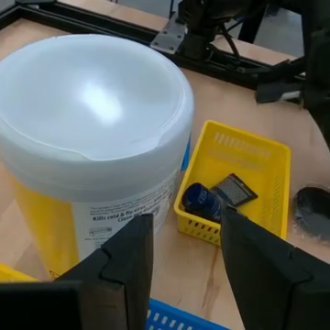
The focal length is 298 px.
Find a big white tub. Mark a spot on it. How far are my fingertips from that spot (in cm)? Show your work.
Where the fingertips would meet: pixel (184, 220), depth: about 11.0 cm
Big white tub: pixel (92, 138), depth: about 12.6 cm
Forward = object depth - fingertip depth = 12.6 - 11.0 = 1.6 cm
Right of the fingertips: about -3.8 cm
Down from the fingertips: about -3.2 cm
Total distance = sqrt(forward^2 + right^2 + down^2) = sqrt(1.6^2 + (-3.8)^2 + (-3.2)^2) = 5.2 cm
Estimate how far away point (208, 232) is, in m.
0.309
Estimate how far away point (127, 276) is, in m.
0.062
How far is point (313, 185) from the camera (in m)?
0.413
